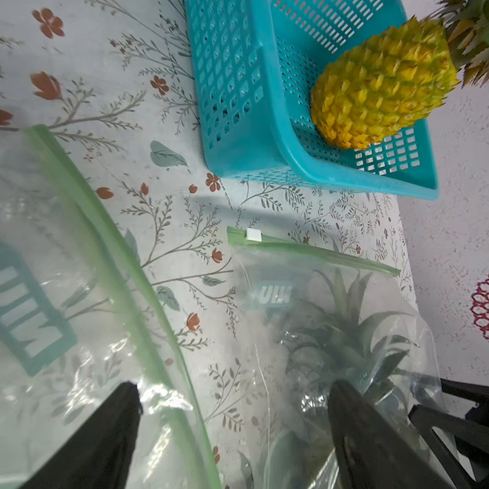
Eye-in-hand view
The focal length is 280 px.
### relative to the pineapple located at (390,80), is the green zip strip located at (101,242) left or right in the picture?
left

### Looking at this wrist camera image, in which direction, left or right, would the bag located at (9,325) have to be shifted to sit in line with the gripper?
right

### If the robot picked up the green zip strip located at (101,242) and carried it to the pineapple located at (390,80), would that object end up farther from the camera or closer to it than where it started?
farther

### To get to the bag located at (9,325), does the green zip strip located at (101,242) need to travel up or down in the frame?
down

